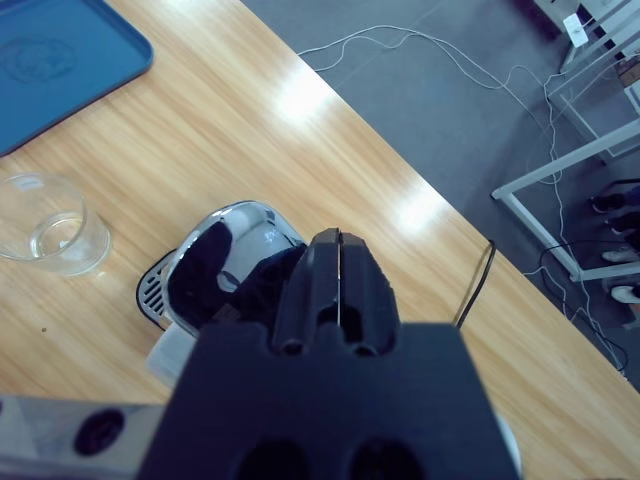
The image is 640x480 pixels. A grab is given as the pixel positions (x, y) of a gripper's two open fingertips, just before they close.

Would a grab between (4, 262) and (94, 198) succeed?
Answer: Yes

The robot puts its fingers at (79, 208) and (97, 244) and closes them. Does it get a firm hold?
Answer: No

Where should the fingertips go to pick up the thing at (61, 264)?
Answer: [[63, 235], [113, 251]]

